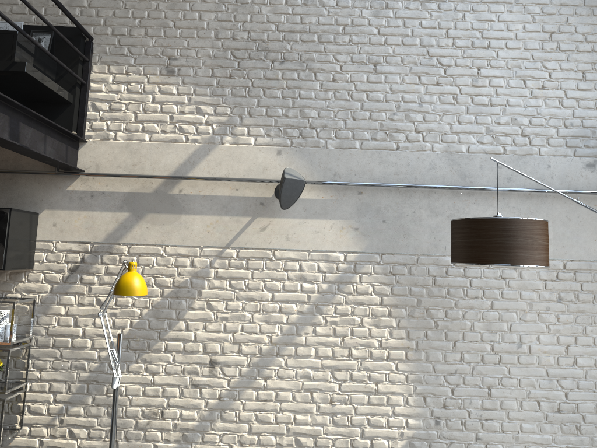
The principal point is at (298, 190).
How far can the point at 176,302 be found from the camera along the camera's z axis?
12.5 ft

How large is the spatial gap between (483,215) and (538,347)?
103 cm

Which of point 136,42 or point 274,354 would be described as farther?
point 136,42

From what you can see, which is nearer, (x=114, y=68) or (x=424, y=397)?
(x=424, y=397)

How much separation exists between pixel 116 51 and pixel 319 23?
162 centimetres

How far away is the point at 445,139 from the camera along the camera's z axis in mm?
3972

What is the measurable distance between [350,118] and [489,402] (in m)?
2.32

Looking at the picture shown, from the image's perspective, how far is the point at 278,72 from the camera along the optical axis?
4041mm

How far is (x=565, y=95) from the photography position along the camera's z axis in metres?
4.03

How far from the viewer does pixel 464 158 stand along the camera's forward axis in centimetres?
395

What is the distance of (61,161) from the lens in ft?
11.6

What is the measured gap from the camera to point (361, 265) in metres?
3.85

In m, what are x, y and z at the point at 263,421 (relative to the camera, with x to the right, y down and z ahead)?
(-0.25, 1.66, 3.70)

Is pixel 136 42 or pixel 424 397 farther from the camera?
pixel 136 42

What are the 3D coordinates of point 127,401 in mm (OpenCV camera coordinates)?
(-1230, 1522, 3720)

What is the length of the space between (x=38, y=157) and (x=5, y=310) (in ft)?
3.80

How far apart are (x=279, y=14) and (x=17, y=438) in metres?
3.70

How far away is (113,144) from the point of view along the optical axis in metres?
3.97

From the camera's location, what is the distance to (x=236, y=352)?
149 inches

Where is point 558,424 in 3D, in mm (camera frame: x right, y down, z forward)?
(1867, 1684, 3708)

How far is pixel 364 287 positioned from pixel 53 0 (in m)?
2.93
